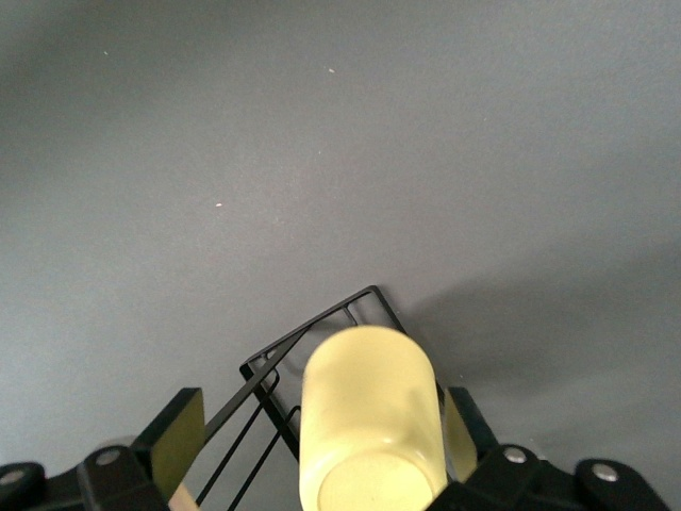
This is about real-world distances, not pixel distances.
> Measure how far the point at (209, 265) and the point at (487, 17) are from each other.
About 265 mm.
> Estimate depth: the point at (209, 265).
About 333 mm.
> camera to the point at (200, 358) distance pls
About 351 mm.
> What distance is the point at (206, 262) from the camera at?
About 333 mm.
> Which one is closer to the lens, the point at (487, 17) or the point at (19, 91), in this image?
The point at (487, 17).
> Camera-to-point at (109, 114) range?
About 330 mm.
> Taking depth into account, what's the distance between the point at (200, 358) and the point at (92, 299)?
About 116 mm.
